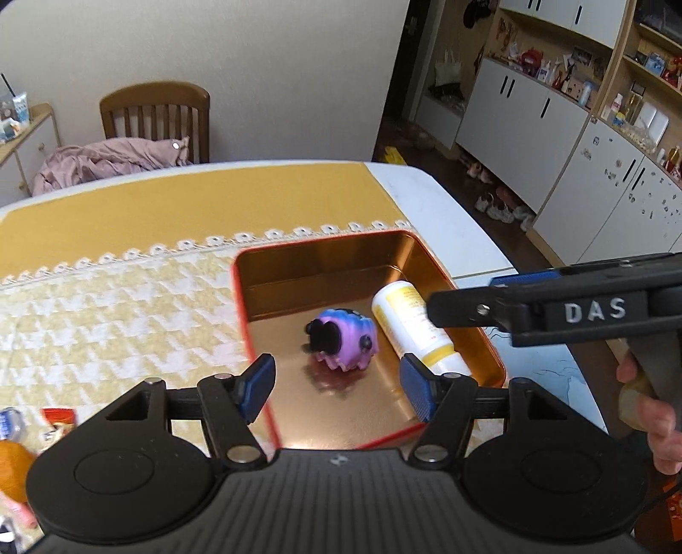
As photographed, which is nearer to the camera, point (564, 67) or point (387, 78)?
point (387, 78)

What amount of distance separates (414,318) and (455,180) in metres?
2.238

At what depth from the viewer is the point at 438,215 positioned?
0.470 m

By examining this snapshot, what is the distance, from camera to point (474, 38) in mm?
1986

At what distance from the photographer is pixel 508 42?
1.648 metres

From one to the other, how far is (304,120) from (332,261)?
3.260 ft

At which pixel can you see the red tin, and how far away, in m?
(284, 334), 0.289 m

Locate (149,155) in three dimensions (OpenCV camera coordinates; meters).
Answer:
(-0.527, -0.359, 0.726)

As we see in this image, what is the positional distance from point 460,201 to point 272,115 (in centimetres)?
141.7

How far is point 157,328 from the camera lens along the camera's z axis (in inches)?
10.49

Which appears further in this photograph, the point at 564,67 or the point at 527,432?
the point at 564,67

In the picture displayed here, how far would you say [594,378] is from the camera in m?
1.199

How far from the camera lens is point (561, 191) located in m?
1.534

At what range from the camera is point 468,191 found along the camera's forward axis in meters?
2.116

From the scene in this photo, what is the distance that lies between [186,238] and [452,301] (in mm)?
317

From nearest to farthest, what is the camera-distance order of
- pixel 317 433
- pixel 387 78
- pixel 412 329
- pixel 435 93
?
pixel 317 433
pixel 412 329
pixel 387 78
pixel 435 93

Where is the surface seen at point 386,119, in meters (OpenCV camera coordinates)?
(0.454, -1.550, 2.695)

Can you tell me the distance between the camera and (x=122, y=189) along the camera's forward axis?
391 millimetres
